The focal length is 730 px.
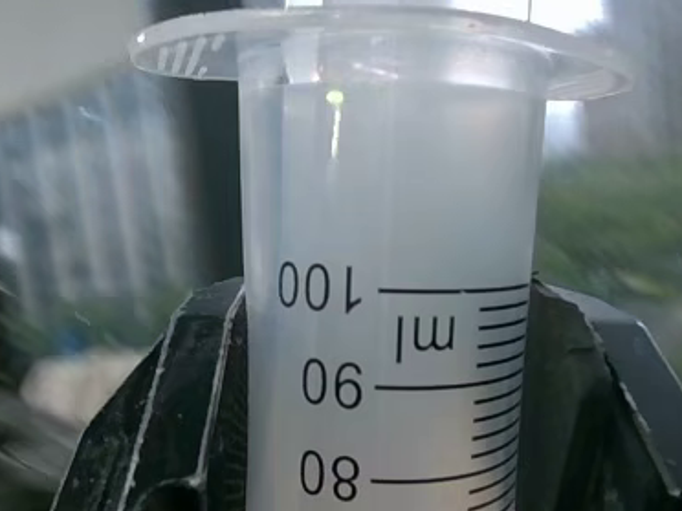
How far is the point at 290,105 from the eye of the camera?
78 millimetres

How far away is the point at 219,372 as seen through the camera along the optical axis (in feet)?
0.243

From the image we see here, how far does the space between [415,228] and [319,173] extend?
0.038 ft

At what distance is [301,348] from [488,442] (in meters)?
0.024

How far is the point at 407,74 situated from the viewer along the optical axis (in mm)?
75

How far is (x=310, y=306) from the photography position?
78 millimetres

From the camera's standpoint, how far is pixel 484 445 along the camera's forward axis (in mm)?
82

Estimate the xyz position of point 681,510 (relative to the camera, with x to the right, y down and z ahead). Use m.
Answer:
(0.028, 0.021, 0.060)

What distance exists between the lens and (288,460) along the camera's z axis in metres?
0.081

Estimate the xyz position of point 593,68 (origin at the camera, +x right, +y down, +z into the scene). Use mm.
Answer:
(29, -22, 85)

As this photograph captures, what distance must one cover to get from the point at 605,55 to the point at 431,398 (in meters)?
0.044

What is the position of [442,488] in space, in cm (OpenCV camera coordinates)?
(1.1, 2.6, 8.0)

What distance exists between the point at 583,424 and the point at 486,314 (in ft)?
0.048

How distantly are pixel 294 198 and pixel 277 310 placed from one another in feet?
0.041

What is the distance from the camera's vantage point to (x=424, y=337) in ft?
0.253

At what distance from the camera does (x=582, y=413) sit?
0.073 metres

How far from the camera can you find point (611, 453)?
7.0 centimetres
